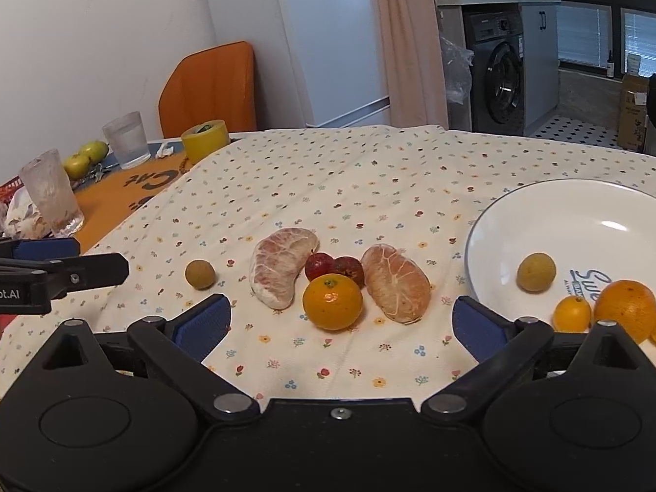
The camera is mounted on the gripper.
Question: Trimming one side off the image so that the brown fruit at [535, 272] is cut out, which side goes, the right or left?
Answer: right

Question: If a divider were set up midway between the loose mandarin at [333, 301] and the brown fruit at [535, 272], which compartment would the brown fruit at [535, 272] end up in, from the camera's view: left or right?
Answer: right

Question: Measuring x from the photo's centre, increasing to the left, is the washing machine at [501, 79]'s horizontal error positive or negative?
Answer: negative

